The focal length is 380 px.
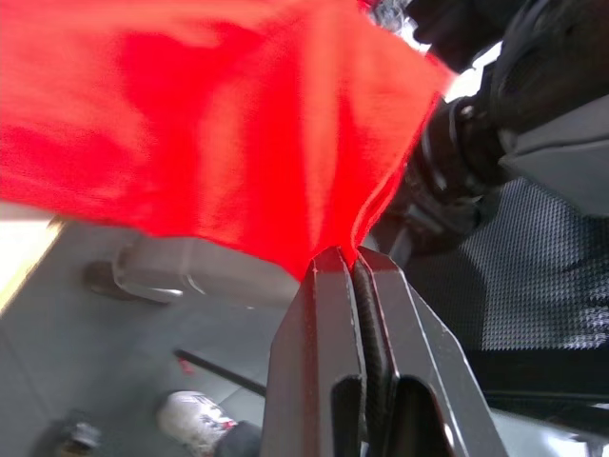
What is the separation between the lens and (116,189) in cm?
11.7

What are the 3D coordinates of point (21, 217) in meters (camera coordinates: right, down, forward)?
(-0.086, -0.003, 0.112)

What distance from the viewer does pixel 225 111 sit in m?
0.128

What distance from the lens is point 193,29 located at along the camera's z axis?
12.6cm

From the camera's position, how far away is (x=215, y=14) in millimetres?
129

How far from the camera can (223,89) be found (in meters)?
0.129

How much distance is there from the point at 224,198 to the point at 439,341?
0.261ft

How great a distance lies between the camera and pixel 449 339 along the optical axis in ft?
0.215

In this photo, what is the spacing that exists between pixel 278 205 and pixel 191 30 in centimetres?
6.8

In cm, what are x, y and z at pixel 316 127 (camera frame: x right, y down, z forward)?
(0.4, -3.1, 11.7)

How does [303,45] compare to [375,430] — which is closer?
[375,430]

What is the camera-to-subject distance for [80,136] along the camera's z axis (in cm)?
11.5

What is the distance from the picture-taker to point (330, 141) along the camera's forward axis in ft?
0.379

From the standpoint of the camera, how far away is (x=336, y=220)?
0.102 meters

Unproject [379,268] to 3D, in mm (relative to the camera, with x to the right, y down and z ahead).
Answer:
(16, 8, 79)

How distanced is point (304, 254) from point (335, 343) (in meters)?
0.044

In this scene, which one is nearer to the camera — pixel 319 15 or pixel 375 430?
pixel 375 430

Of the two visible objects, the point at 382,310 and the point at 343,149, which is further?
the point at 343,149

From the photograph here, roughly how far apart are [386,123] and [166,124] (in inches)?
2.83

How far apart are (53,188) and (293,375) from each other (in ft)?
0.312
